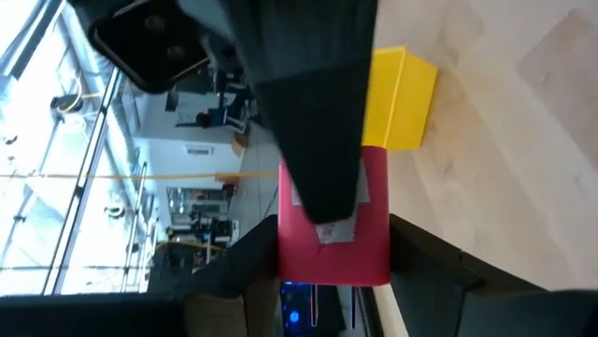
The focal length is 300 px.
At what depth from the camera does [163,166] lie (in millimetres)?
4778

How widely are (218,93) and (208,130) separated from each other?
69.2cm

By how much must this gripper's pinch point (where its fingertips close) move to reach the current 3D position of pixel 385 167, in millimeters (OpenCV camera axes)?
(14, -20, -21)

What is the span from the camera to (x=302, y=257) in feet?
0.282

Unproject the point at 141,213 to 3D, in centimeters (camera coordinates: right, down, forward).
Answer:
(-216.6, 57.0, 407.5)

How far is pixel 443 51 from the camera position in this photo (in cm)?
31.8

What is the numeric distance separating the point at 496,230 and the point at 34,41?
413.8cm

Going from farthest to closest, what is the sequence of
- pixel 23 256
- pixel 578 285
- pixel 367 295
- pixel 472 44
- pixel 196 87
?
1. pixel 196 87
2. pixel 23 256
3. pixel 367 295
4. pixel 472 44
5. pixel 578 285

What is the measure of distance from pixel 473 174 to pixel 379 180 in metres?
0.233

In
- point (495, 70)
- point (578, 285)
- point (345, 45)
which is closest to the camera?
point (345, 45)

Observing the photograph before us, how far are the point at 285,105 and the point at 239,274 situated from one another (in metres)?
0.038

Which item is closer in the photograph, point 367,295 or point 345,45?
point 345,45

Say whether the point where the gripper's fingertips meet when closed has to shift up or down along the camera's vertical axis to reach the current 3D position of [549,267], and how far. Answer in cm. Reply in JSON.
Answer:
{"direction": "down", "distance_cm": 4.8}

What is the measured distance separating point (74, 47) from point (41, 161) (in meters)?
1.379

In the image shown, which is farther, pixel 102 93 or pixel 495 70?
pixel 102 93

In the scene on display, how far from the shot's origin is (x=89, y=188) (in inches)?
143.88

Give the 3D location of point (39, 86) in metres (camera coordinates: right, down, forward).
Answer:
(-2.824, -0.917, 3.228)

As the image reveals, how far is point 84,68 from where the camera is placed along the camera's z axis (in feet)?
12.082

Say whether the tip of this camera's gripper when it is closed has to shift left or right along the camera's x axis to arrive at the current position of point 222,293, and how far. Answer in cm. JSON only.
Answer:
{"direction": "left", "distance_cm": 2.5}

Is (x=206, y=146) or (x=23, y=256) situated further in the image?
(x=206, y=146)

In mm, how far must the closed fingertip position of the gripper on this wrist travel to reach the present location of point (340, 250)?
25

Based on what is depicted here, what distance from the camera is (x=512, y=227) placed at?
0.239 metres

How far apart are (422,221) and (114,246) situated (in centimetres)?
434.2

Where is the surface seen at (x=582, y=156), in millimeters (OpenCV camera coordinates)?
(185, -10, 196)

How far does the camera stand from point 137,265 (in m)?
3.875

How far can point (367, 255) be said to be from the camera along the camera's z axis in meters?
0.085

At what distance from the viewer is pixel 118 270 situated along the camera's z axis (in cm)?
369.7
